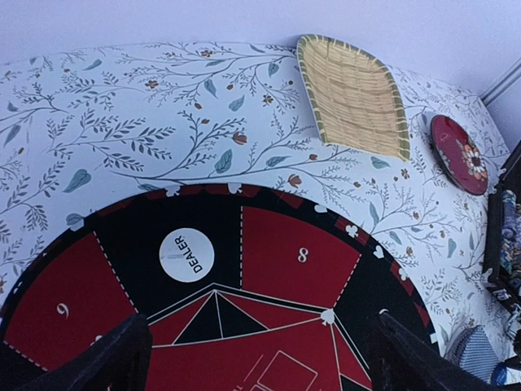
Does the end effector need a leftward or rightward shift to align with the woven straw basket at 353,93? right
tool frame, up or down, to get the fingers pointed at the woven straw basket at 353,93 up
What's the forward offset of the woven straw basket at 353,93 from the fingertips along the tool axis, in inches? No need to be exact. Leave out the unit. 13
